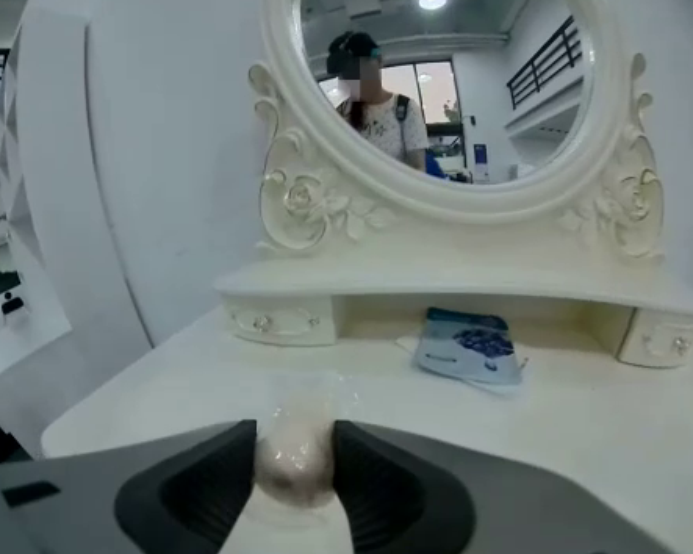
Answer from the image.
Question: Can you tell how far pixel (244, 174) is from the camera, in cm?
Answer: ~40.0 centimetres

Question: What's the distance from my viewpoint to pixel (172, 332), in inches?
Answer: ~24.6 inches

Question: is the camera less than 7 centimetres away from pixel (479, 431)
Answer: no

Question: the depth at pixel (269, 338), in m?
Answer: ~0.302 metres

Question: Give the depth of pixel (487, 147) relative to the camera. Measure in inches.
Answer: ~11.8 inches

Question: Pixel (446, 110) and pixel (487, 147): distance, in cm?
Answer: ~7.3 centimetres

